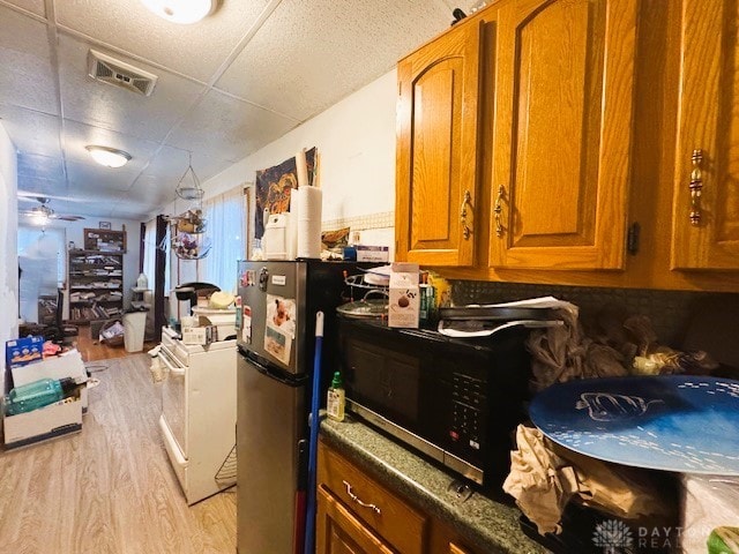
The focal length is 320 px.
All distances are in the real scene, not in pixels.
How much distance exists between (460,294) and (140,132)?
8.48 feet

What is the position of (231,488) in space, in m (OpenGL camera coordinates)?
(-0.89, -1.37, -2.04)

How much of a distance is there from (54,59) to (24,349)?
8.30ft

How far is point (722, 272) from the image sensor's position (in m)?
0.60

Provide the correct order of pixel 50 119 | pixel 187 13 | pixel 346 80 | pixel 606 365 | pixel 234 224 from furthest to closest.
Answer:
pixel 234 224 → pixel 50 119 → pixel 346 80 → pixel 187 13 → pixel 606 365

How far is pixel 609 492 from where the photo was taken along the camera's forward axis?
0.54 meters

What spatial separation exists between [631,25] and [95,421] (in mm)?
4126

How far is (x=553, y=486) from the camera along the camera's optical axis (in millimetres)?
555

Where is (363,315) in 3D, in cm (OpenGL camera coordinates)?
(-2, -13, -105)

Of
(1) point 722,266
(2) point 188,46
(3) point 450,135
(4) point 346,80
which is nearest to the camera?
(1) point 722,266

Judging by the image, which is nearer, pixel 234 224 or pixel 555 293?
pixel 555 293

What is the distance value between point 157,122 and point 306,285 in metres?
1.94

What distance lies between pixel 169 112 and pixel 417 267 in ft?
6.80

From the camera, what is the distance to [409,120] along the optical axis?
111cm

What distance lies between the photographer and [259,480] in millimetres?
1358

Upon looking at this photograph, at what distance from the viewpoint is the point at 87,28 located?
1310 millimetres

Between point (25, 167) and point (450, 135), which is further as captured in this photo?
point (25, 167)

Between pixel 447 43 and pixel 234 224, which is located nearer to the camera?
pixel 447 43

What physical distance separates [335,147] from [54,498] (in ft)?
8.85

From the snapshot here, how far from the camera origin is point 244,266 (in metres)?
1.54

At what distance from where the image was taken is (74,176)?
11.9 feet

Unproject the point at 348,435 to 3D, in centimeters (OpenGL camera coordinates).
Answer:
(-7, -49, -97)

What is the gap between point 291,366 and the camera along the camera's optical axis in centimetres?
119
